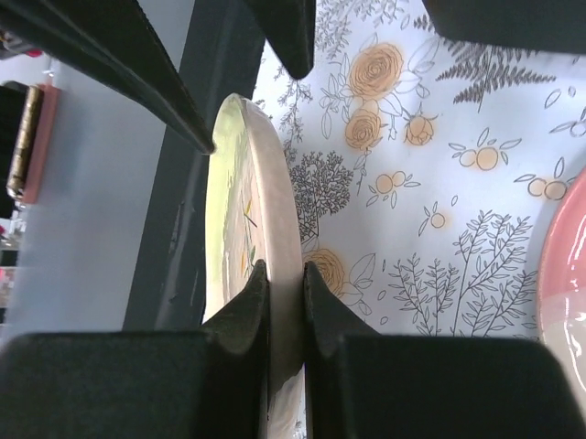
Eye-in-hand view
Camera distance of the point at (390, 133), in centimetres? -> 23.5 cm
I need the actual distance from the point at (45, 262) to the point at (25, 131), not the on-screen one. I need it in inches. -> 8.2 in
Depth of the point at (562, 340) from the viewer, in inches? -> 6.4 in
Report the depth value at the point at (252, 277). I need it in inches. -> 4.9 in
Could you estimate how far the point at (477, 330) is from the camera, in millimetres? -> 192 mm
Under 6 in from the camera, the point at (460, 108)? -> no
